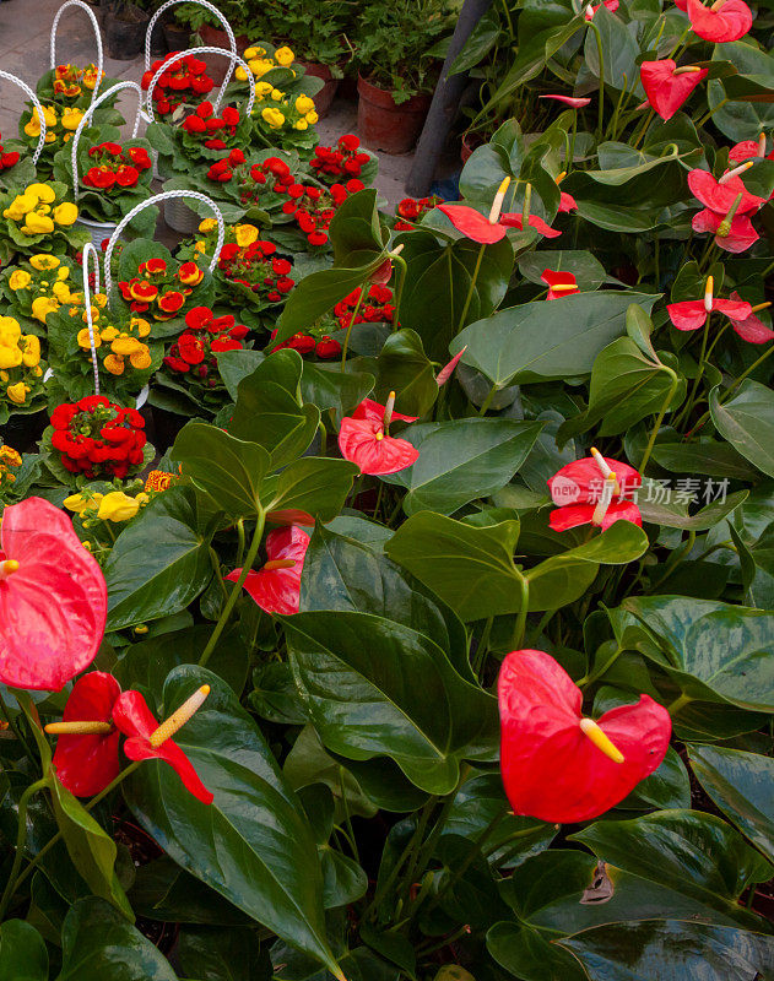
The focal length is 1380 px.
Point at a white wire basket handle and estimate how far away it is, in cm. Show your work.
Position in the image: (88, 307)
Edges: (88, 242), (95, 394)
Size in pixels = √((95 - 88)² + (394 - 242)²) = 152 px
Physical size ≈ 16.9 cm
Distance from the camera = focal length × physical size / size in pixels = 1380 × 16.9 / 152 = 153.4 cm
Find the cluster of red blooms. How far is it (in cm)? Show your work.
Position in the image: (98, 437)
Edges: (52, 422), (141, 451)
Size in pixels = √((141 - 52)² + (451 - 422)²) = 94 px
Physical size ≈ 9.9 cm
Distance from the camera = focal length × physical size / size in pixels = 1380 × 9.9 / 94 = 145.3 cm
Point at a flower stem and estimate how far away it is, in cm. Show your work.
Position in the image: (236, 589)
Edges: (203, 666), (265, 511)
Size in pixels = √((265 - 203)² + (666 - 511)²) = 167 px
Physical size ≈ 11.4 cm
Distance from the camera = focal length × physical size / size in pixels = 1380 × 11.4 / 167 = 94.2 cm
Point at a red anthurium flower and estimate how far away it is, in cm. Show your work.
Position in the image: (570, 743)
Edges: (498, 699), (639, 781)
Size in pixels = √((639 - 498)² + (781 - 699)²) = 163 px
Physical size ≈ 9.6 cm
Distance from the camera = focal length × physical size / size in pixels = 1380 × 9.6 / 163 = 81.3 cm
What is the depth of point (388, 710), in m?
0.898
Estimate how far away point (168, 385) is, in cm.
159.9
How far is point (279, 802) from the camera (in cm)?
87.4
